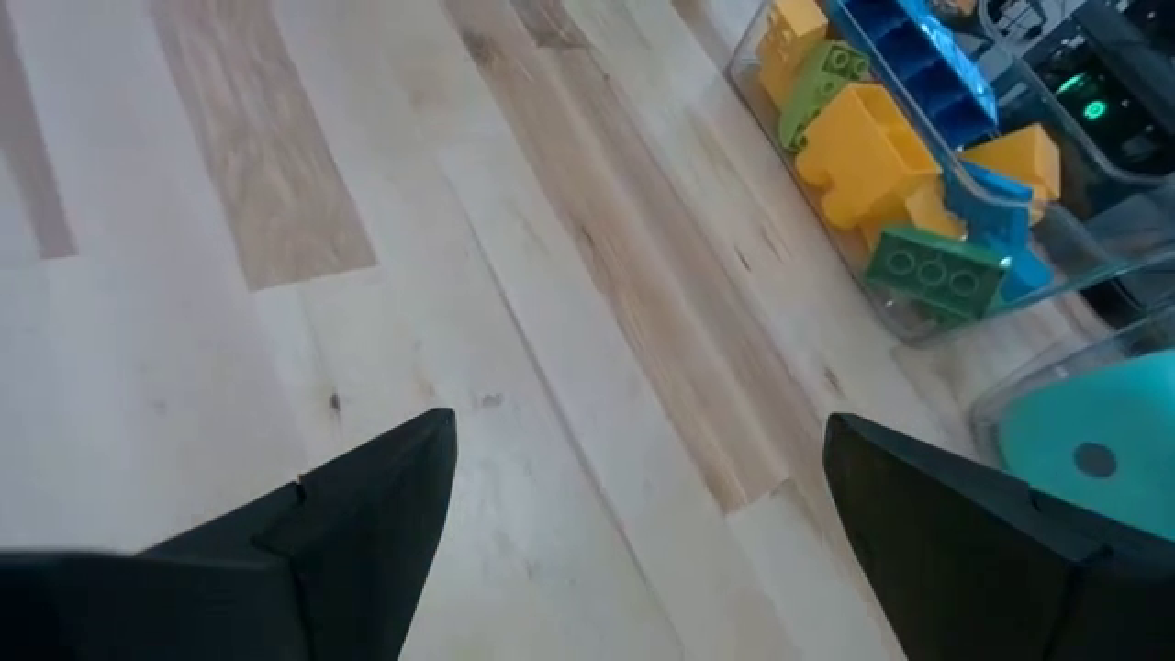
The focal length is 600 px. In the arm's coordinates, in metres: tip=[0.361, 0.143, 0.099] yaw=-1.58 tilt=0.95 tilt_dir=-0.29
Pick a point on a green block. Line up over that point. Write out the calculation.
Green block: at (940, 268)
Where the gripper would land: (495, 549)
Error right in the image ≈ 0.220 m
Error up in the image ≈ 0.151 m
Image right, in the arm's axes = (cos(yaw), sin(yaw)) = (cos(-1.58), sin(-1.58)) = (-0.009, -1.000)
Image up, in the arm's axes = (-sin(yaw), cos(yaw)) = (1.000, -0.009)
Move = error right × image right + error up × image up = 0.220 × (-0.009, -1.000) + 0.151 × (1.000, -0.009) = (0.149, -0.221) m
Target = tip + move = (0.361, 0.143) + (0.149, -0.221) = (0.510, -0.078) m
Length of the move = √(0.149² + (-0.221)²) = 0.267 m
Lined up before moving (within 0.02 m)? 0.267 ≥ 0.02, so no
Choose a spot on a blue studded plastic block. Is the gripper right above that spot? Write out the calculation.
Blue studded plastic block: at (997, 221)
Where the gripper would land: (495, 549)
Error right in the image ≈ 0.261 m
Error up in the image ≈ 0.185 m
Image right, in the arm's axes = (cos(yaw), sin(yaw)) = (cos(-1.58), sin(-1.58)) = (-0.009, -1.000)
Image up, in the arm's axes = (-sin(yaw), cos(yaw)) = (1.000, -0.009)
Move = error right × image right + error up × image up = 0.261 × (-0.009, -1.000) + 0.185 × (1.000, -0.009) = (0.183, -0.263) m
Target = tip + move = (0.361, 0.143) + (0.183, -0.263) = (0.544, -0.120) m
Length of the move = √(0.183² + (-0.263)²) = 0.320 m
Lined up (within 0.02 m)? 0.320 ≥ 0.02, so no
